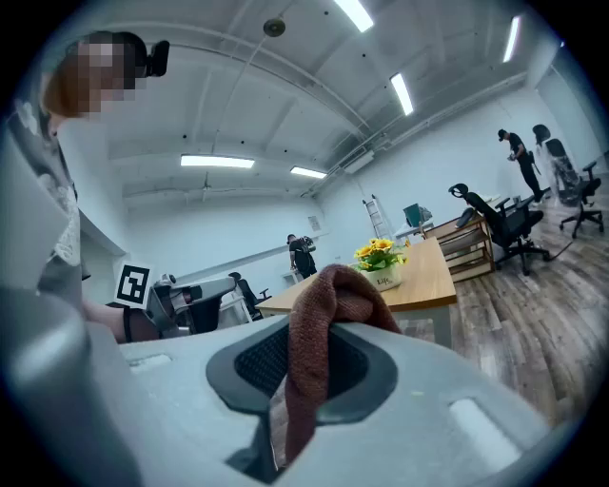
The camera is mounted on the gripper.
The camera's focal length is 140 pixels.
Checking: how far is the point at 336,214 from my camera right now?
Depth: 5.15 m.
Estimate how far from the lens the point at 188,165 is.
1.65 m or so.
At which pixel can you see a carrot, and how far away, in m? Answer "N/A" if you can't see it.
N/A
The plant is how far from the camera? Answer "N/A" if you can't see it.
It's 0.47 m away.
